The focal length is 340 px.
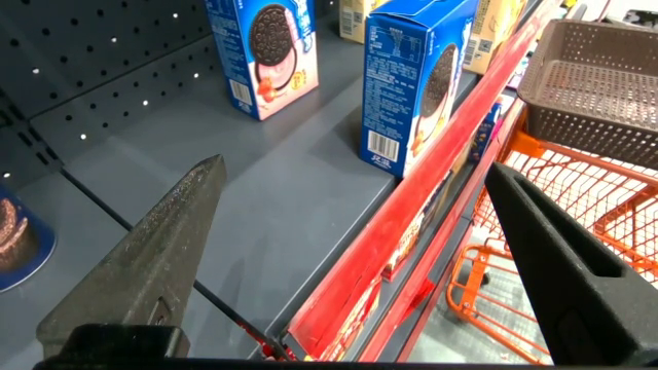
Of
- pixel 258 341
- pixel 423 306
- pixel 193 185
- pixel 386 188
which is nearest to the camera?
pixel 193 185

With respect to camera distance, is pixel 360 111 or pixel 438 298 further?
pixel 438 298

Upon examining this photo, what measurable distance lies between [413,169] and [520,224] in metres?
0.21

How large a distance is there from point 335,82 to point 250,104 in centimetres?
10.7

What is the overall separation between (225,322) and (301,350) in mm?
53

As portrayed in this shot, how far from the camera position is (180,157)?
315 mm

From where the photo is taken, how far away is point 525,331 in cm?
102.4

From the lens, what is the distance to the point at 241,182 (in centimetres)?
29.2

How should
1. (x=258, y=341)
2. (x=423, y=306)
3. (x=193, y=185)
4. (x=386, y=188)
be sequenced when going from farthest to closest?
(x=423, y=306), (x=386, y=188), (x=258, y=341), (x=193, y=185)

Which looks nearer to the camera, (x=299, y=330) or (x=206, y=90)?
(x=299, y=330)

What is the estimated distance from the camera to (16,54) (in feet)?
0.89

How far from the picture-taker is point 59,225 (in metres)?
0.27

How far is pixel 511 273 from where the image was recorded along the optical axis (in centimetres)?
114.4

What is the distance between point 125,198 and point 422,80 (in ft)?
0.84

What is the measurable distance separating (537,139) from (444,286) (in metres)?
0.69

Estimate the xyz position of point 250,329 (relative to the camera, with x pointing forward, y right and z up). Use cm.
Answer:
(21.7, -4.9, -8.8)

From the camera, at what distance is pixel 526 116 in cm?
52.0

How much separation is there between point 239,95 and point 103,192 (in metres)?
0.15

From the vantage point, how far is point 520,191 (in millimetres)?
106

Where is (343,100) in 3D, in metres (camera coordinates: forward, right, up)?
(0.371, 0.018, 0.101)

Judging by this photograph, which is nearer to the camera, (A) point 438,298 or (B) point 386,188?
(B) point 386,188

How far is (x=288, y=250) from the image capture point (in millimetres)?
251

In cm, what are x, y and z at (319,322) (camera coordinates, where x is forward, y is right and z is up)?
(23.1, -0.5, -8.9)
